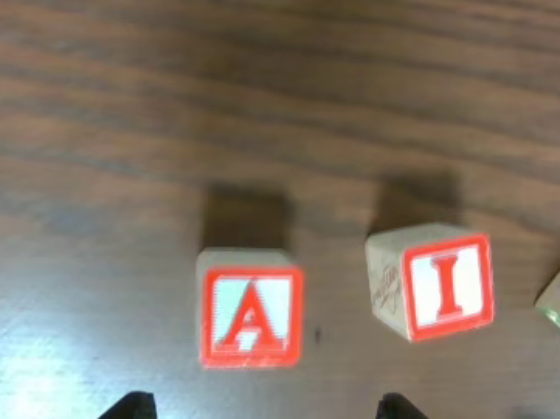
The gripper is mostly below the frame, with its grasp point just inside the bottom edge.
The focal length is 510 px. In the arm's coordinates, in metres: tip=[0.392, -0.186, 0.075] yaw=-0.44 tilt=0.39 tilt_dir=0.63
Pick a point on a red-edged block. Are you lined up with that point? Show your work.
Red-edged block: at (252, 294)
Going straight down, the gripper lands at: (222, 334)
Gap right in the image ≈ 0.009 m
Gap up in the image ≈ 0.012 m
Image right, in the arm's axes = (cos(yaw), sin(yaw)) = (cos(-0.44), sin(-0.44)) = (0.905, -0.426)
Image up, in the arm's axes = (-sin(yaw), cos(yaw)) = (0.426, 0.905)
Move = gap right * image right + gap up * image up = 0.009 * (0.905, -0.426) + 0.012 * (0.426, 0.905) = (0.013, 0.007) m
Goal = tip + move = (0.392, -0.186) + (0.013, 0.007) = (0.405, -0.179) m
Distance to move = sqrt(0.013^2 + 0.007^2) = 0.015 m
Lined up (within 0.02 m)? 0.015 < 0.02, so yes
